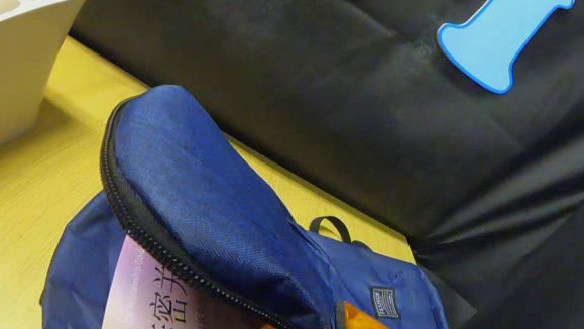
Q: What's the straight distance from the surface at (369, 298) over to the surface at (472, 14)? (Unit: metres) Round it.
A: 0.46
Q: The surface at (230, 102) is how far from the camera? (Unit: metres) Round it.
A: 0.51
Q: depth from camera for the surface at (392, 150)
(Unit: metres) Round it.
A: 0.51
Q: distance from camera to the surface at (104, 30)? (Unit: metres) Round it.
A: 0.46
